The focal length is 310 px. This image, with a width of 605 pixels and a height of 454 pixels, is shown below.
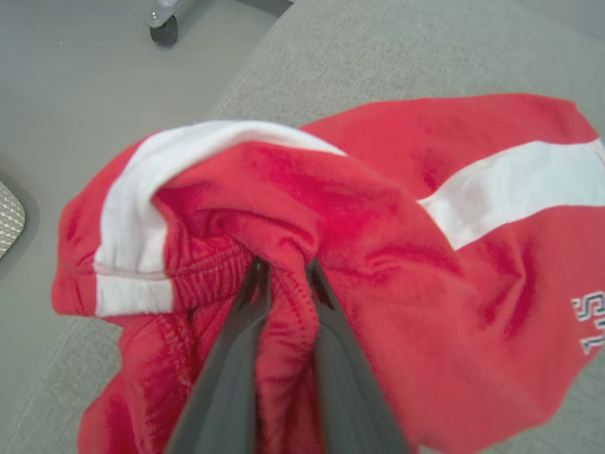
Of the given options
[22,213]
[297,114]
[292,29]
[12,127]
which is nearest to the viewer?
[297,114]

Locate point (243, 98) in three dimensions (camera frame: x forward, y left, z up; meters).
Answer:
(0.201, 0.038, 0.083)

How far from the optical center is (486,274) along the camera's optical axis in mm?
137

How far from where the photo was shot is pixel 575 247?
0.14m

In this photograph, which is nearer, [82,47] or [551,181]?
[551,181]

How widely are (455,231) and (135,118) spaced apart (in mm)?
647

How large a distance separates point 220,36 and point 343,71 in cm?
61.4

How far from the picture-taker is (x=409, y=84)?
0.666 feet

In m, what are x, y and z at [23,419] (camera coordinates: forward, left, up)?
(0.120, 0.121, -0.083)

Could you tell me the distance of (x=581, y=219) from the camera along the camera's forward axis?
15.2cm

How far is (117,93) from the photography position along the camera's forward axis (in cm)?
62.1

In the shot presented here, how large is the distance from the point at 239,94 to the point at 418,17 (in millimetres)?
151

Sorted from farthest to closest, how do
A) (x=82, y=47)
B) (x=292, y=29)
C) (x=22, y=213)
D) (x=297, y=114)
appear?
1. (x=82, y=47)
2. (x=22, y=213)
3. (x=292, y=29)
4. (x=297, y=114)

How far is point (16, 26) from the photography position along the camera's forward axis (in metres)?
0.66

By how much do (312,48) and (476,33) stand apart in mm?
125

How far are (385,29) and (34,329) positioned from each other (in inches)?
24.17

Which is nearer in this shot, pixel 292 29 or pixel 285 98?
pixel 285 98

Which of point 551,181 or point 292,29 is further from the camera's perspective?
point 292,29

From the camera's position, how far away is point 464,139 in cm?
16.4

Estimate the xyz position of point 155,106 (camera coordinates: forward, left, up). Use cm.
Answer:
(61.5, 29.6, 24.2)

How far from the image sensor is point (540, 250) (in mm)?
141

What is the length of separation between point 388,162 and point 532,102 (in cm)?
10.4

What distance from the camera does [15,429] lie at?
0.389ft
